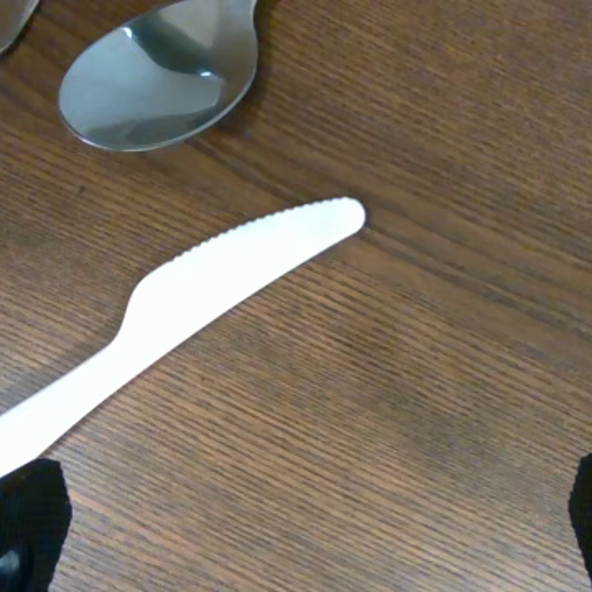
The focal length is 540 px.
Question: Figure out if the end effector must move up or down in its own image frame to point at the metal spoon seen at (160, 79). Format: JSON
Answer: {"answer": "up"}

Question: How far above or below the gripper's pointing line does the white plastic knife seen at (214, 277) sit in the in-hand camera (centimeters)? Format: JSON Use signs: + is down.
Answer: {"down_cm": -0.7}

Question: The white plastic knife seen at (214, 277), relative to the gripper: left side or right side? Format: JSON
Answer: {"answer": "left"}

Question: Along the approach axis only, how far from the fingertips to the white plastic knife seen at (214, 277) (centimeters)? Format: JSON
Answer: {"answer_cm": 7.6}

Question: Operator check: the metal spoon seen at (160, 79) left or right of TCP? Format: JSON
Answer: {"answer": "left"}

